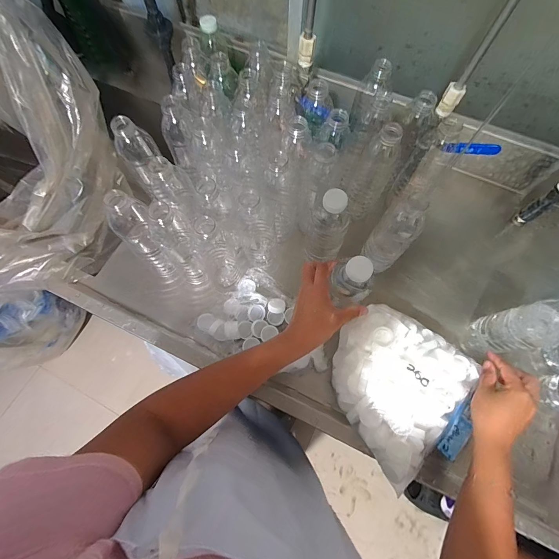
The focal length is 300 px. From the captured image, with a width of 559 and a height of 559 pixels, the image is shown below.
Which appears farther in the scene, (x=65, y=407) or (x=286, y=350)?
(x=65, y=407)

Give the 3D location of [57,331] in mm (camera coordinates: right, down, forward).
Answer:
(-857, 202, 1146)

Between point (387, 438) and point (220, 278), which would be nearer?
point (387, 438)

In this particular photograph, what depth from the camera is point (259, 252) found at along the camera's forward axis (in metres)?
0.572

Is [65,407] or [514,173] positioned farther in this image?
[65,407]

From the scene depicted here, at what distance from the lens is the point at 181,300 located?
0.566 metres

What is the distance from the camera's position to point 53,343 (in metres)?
1.200

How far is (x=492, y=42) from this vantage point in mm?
532

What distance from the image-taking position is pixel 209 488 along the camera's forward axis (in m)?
0.247

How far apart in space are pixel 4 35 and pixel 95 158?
178mm

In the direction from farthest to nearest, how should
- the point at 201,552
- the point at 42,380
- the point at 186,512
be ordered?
the point at 42,380 → the point at 186,512 → the point at 201,552

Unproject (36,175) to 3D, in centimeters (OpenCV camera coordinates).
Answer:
(-41.3, -17.6, 50.5)

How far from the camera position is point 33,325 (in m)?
1.042

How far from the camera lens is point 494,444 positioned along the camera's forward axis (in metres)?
0.389

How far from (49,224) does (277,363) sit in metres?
0.474

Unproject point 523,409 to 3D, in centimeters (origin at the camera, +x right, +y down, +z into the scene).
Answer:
(33.2, 17.6, 40.4)

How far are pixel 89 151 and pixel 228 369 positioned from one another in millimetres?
443

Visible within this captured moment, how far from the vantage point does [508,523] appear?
34.5 centimetres

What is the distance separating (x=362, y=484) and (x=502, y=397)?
1045 millimetres

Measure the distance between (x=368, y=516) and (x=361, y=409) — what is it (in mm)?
1084

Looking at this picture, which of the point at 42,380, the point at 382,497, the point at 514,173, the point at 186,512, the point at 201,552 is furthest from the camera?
the point at 42,380

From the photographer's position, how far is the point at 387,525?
1164 millimetres

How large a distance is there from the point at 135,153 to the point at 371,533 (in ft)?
4.891
